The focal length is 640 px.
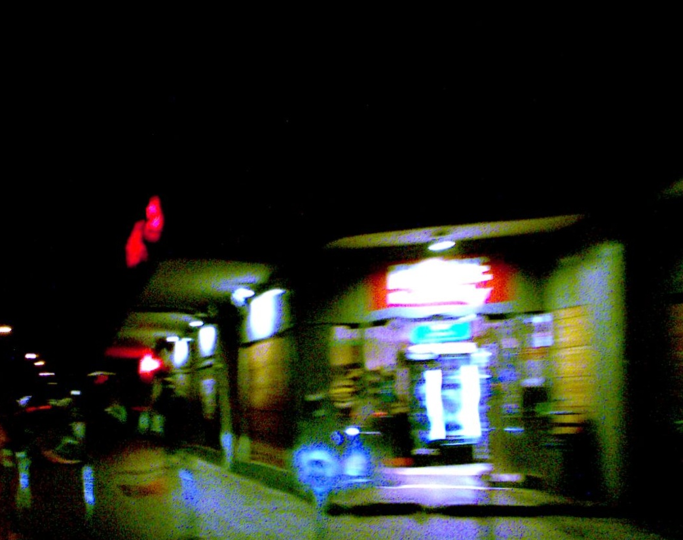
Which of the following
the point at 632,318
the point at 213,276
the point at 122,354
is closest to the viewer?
the point at 632,318

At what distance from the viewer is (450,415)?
12122 millimetres

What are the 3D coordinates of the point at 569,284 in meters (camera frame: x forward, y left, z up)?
(9.21, -2.70, -0.26)

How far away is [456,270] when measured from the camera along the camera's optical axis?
9546mm

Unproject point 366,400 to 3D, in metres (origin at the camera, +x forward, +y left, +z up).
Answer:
(9.23, -0.34, -1.78)

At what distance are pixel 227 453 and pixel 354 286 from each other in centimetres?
523

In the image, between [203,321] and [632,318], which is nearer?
[632,318]

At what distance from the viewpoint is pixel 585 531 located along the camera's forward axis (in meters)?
7.18

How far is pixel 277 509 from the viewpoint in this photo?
808cm

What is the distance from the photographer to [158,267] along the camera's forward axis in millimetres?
9625

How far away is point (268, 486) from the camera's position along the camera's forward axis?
9.95 metres

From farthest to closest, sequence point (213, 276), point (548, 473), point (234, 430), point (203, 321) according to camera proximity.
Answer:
1. point (203, 321)
2. point (234, 430)
3. point (213, 276)
4. point (548, 473)

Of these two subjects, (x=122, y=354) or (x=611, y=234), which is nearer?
(x=611, y=234)

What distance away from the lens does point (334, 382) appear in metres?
9.28

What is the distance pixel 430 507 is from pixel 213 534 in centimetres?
267

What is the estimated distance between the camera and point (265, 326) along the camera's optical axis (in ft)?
34.9

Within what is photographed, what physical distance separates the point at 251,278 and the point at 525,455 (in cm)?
464

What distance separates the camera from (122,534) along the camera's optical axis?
22.8ft

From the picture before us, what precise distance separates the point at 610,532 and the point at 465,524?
52.0 inches

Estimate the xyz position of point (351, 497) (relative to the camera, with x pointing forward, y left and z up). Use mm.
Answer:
(8732, -176, -3030)

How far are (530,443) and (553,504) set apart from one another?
4.54 ft

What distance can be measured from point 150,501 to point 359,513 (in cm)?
322

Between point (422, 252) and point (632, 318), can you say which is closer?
point (632, 318)
